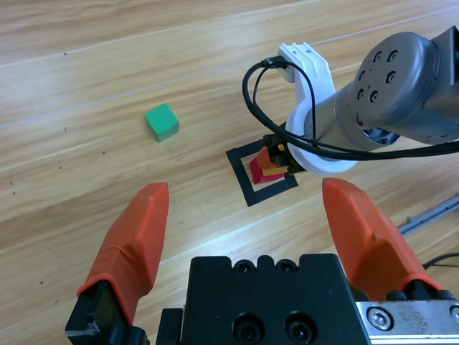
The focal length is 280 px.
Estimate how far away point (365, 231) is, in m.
0.10
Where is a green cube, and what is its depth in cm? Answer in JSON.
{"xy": [161, 120], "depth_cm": 44.1}
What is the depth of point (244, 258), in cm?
46.1
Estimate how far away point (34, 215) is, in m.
0.41
